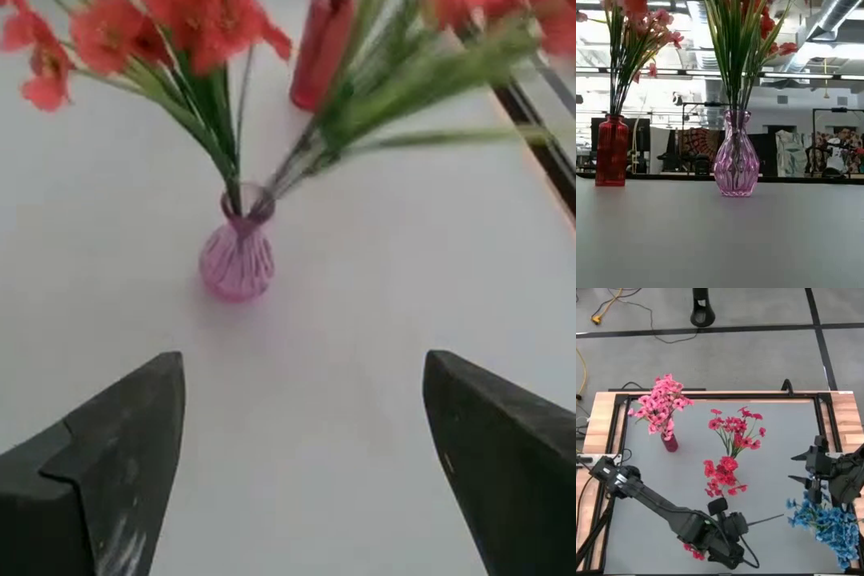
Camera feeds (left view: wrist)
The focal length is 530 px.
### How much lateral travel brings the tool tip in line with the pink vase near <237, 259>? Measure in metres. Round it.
It comes to 0.03 m to the left.

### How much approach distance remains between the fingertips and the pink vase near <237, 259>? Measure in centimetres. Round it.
Something like 29 cm.

